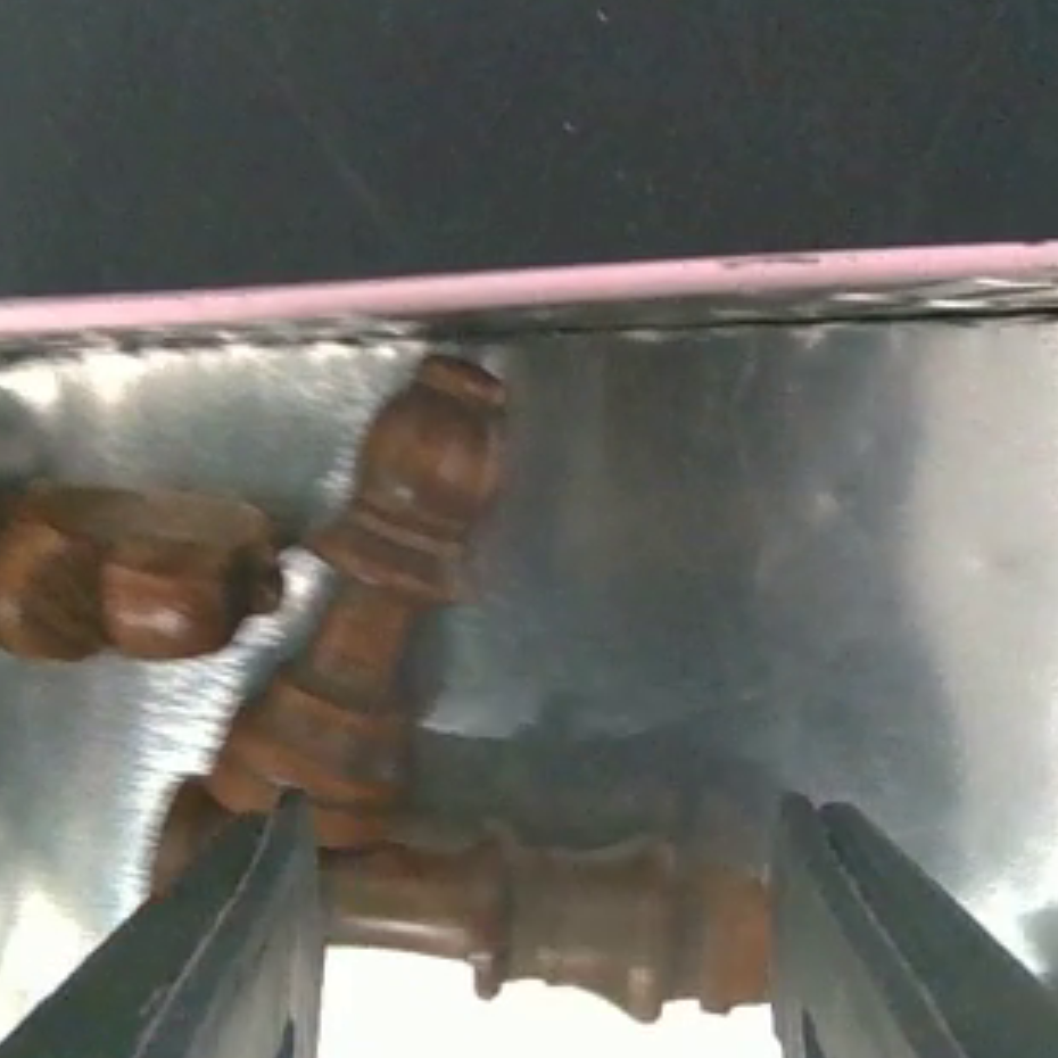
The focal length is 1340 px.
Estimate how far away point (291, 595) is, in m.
0.129
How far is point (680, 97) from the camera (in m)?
0.128
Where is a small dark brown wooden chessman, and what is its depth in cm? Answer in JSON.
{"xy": [59, 575], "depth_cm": 11.3}
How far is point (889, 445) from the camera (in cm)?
12.3
